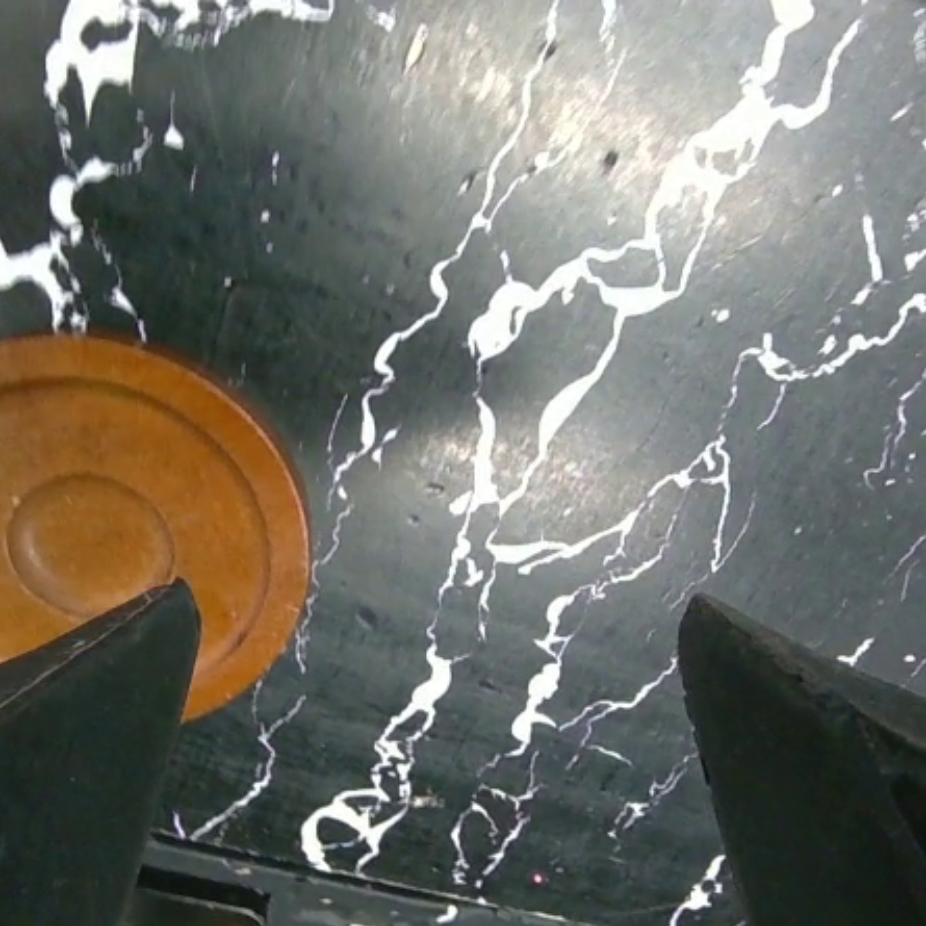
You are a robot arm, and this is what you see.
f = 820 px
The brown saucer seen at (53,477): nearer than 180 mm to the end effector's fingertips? yes
